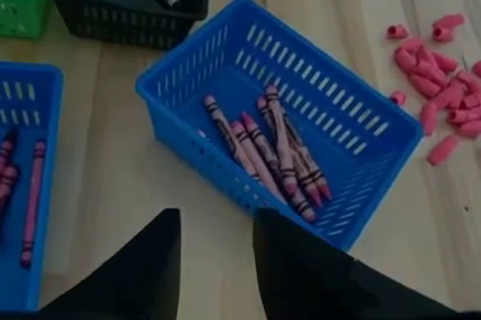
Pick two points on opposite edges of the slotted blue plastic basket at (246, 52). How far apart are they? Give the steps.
Real span ≈ 15.2 cm
Opposite edges: (174, 48), (380, 201)
Span in the image = √((380 - 174)² + (201 - 48)²) = 257 px
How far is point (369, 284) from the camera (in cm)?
6.5
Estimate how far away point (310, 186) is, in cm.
29.0
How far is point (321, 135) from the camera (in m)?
0.316
